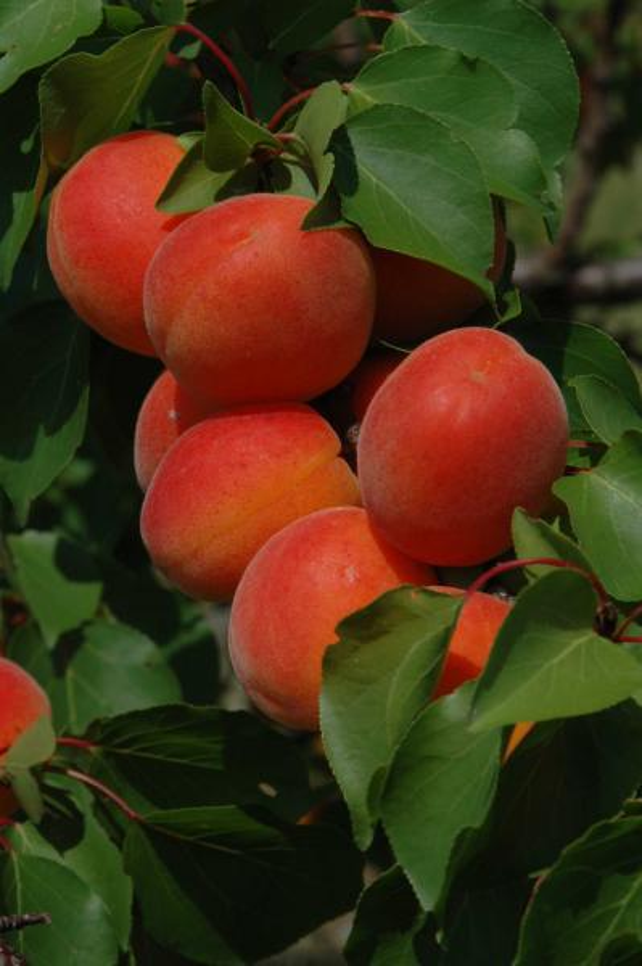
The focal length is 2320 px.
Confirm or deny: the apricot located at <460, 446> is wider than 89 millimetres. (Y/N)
N

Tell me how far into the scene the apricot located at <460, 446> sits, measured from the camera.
The apricot located at <460, 446> sits 505 millimetres from the camera.

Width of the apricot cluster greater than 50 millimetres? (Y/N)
Y

